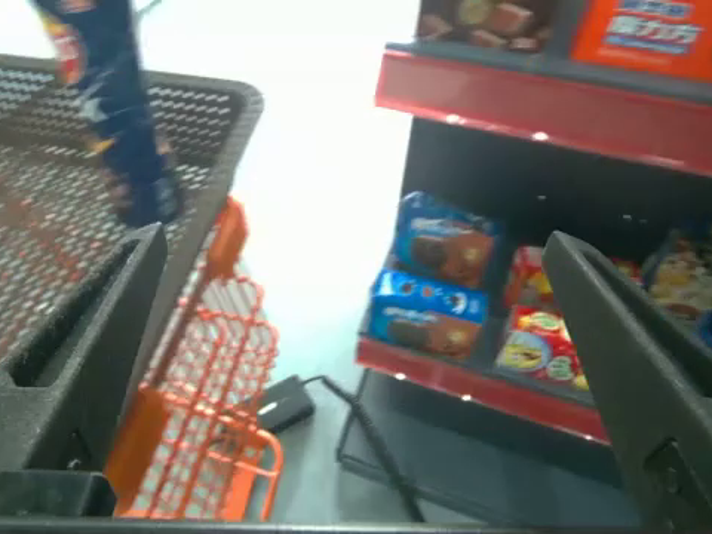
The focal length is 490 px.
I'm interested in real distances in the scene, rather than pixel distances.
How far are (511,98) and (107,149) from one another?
0.267 meters

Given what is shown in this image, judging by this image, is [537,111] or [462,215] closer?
[537,111]

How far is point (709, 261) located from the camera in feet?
1.771

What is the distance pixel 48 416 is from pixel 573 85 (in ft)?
1.130

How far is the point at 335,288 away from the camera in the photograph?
3.882 feet

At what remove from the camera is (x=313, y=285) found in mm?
1185

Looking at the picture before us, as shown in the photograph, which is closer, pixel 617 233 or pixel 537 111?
pixel 537 111

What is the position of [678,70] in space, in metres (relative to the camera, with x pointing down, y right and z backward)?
(-0.122, 0.199, -0.322)

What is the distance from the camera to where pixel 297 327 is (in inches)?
43.97

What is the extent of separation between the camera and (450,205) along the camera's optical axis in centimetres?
66.9

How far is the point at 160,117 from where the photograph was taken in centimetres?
39.5

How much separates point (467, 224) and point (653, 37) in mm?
336

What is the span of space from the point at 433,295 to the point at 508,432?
0.484m

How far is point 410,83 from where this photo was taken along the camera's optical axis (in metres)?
0.346

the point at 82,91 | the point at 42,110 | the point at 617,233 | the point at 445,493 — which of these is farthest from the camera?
the point at 445,493

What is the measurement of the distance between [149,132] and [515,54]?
0.816ft

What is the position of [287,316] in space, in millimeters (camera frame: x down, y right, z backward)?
(116, -161, -1132)

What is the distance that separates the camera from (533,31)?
1.067ft

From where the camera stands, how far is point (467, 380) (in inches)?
25.54

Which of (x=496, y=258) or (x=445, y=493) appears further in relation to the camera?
(x=445, y=493)

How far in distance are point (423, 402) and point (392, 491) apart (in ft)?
0.570

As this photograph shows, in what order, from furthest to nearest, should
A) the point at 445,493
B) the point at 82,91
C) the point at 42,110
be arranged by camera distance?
the point at 445,493
the point at 42,110
the point at 82,91

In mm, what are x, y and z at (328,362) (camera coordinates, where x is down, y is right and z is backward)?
(210, -61, -1069)
